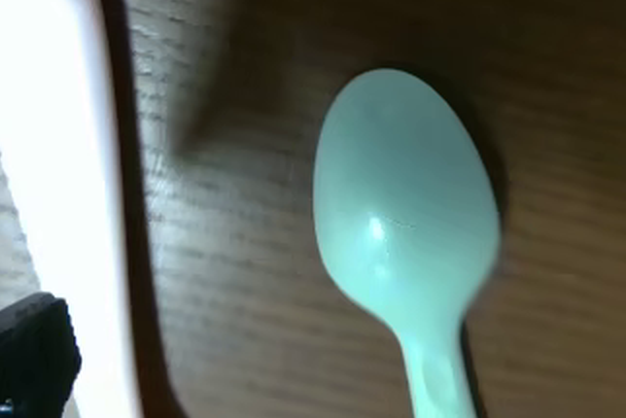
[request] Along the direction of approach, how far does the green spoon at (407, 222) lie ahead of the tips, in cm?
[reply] 2.4 centimeters
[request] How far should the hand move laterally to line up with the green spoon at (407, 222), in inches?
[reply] right: 0.4 inches
